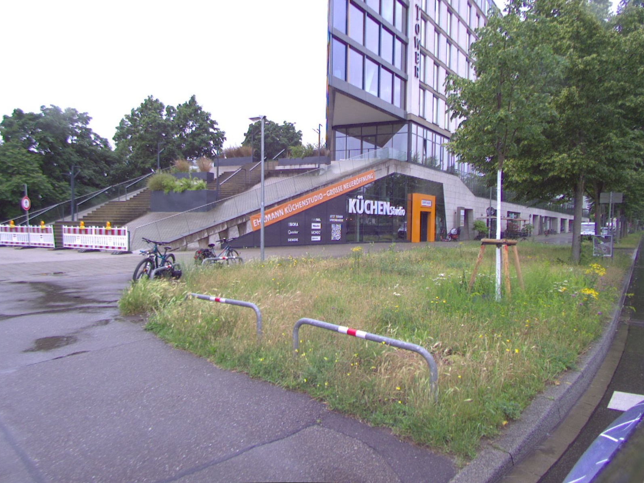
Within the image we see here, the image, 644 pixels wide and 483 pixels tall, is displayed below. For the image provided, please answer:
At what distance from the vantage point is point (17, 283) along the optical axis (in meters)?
8.20

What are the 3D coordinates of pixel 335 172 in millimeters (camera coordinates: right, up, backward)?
(922, 4723, -28326)

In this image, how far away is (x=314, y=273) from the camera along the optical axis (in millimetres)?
8901

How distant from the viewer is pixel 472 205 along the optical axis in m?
46.3

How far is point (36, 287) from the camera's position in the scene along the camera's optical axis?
7.84 meters

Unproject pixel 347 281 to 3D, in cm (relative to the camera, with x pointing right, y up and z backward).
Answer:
(52, -78, -830)

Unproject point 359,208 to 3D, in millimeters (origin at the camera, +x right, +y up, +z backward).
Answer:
(2593, 2224, -28165)

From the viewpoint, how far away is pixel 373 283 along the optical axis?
812 centimetres

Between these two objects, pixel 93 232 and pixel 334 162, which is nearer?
pixel 93 232

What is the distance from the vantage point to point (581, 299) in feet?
19.6

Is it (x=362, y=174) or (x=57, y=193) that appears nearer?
(x=362, y=174)

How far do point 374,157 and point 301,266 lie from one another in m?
22.5

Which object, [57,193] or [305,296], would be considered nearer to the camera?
[305,296]

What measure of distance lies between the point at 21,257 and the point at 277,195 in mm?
13296

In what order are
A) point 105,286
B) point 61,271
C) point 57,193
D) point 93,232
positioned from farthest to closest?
1. point 57,193
2. point 93,232
3. point 61,271
4. point 105,286

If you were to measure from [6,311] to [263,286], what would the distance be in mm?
4048

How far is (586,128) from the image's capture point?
606 inches

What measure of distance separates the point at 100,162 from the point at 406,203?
34.3m

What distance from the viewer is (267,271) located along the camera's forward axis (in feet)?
27.7

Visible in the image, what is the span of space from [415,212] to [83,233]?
25.2m

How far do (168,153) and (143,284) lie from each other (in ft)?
137

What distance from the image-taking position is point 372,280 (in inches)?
350

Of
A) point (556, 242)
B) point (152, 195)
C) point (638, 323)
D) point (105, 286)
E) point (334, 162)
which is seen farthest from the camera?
point (334, 162)
